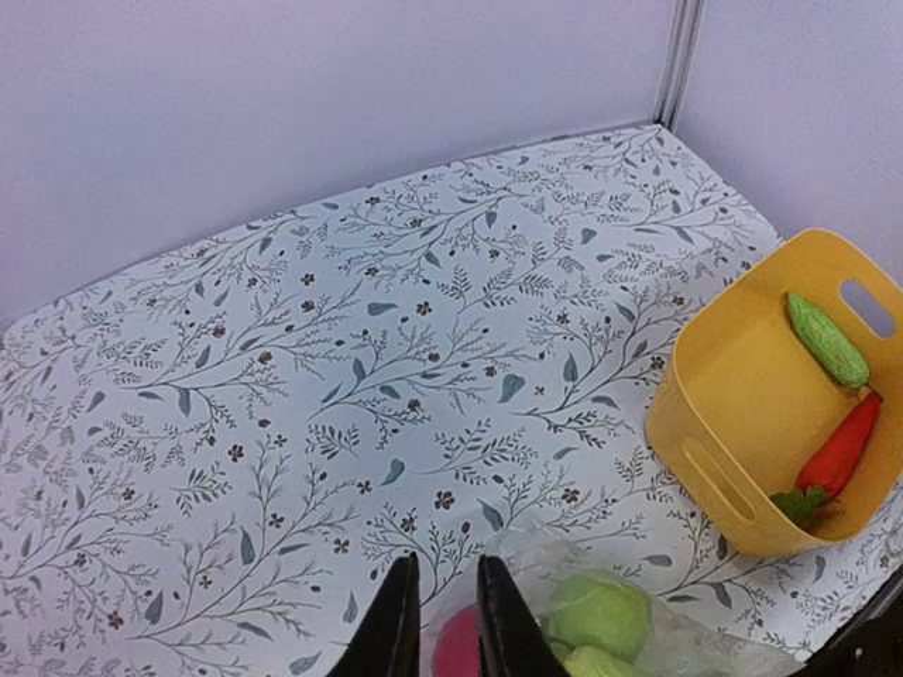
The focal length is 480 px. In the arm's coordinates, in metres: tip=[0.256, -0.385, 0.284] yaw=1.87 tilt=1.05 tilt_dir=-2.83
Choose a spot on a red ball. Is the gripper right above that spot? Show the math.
Red ball: at (456, 659)
Going straight down, the gripper lands at: (453, 611)
Offset right in the picture ≈ 0.003 m
Offset up in the picture ≈ -0.039 m
Picture right, in the arm's axes = (cos(yaw), sin(yaw)) = (cos(1.87), sin(1.87)) = (-0.295, 0.956)
Picture up, in the arm's axes = (-sin(yaw), cos(yaw)) = (-0.956, -0.295)
Move = offset right · picture right + offset up · picture up = 0.003 · (-0.295, 0.956) + (-0.039) · (-0.956, -0.295) = (0.036, 0.014) m
Target = tip + move = (0.256, -0.385) + (0.036, 0.014) = (0.292, -0.371) m
Distance to move = √(0.036² + 0.014²) = 0.039 m
Lined up (within 0.02 m)? 0.039 ≥ 0.02, so no
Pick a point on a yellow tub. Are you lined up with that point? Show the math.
Yellow tub: at (748, 405)
Going straight down, the gripper lands at: (453, 611)
Offset right in the picture ≈ 0.291 m
Offset up in the picture ≈ 0.162 m
Picture right, in the arm's axes = (cos(yaw), sin(yaw)) = (cos(1.87), sin(1.87)) = (-0.295, 0.956)
Picture up, in the arm's axes = (-sin(yaw), cos(yaw)) = (-0.956, -0.295)
Move = offset right · picture right + offset up · picture up = 0.291 · (-0.295, 0.956) + 0.162 · (-0.956, -0.295) = (-0.241, 0.230) m
Target = tip + move = (0.256, -0.385) + (-0.241, 0.230) = (0.015, -0.155) m
Distance to move = √((-0.241)² + 0.230²) = 0.333 m
Lined up (within 0.02 m)? 0.333 ≥ 0.02, so no
